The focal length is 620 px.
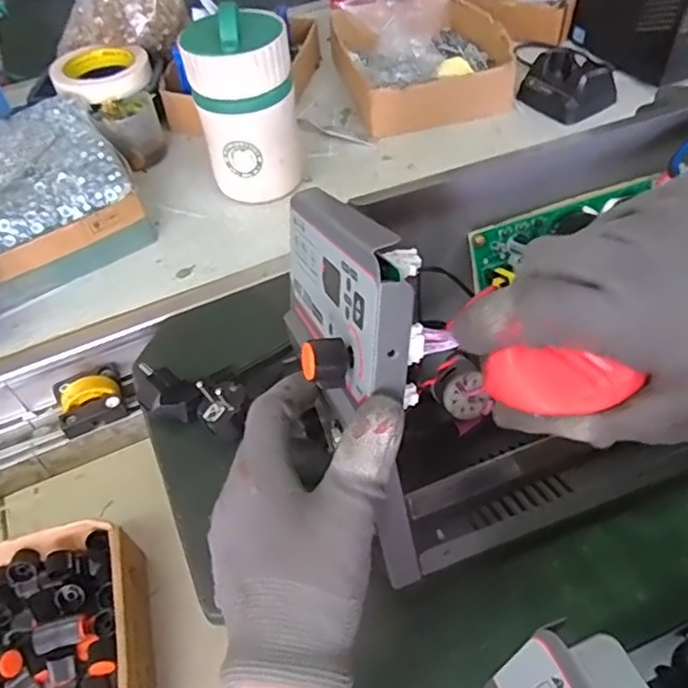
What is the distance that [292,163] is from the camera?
618 millimetres

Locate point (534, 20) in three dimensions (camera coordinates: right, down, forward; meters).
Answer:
(0.247, -0.419, 0.796)

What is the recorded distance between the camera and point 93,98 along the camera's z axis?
68.4 centimetres

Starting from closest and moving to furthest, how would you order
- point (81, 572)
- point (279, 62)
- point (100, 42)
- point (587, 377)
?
point (587, 377), point (81, 572), point (279, 62), point (100, 42)

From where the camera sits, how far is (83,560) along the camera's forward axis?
44.5cm

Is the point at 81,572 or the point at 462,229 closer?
the point at 462,229

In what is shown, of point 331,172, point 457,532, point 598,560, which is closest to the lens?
point 457,532

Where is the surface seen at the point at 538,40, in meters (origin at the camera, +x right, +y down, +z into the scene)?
(0.257, -0.400, 0.812)

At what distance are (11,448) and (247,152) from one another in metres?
0.337

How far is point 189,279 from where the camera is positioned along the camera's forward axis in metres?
0.567

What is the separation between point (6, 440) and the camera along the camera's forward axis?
0.528 metres

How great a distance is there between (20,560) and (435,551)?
0.315m

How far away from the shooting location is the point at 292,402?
0.992 feet

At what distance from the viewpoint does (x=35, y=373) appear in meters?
0.527

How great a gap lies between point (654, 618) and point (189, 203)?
1.761 feet

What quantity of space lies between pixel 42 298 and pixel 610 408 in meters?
0.506

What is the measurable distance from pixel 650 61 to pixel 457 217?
54.9 cm

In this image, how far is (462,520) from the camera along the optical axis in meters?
0.324

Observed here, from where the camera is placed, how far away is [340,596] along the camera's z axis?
0.235 meters

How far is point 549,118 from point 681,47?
0.160 m

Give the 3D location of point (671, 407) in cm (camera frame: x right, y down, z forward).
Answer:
(10.7, 2.1, 20.1)

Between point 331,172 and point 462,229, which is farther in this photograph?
point 331,172
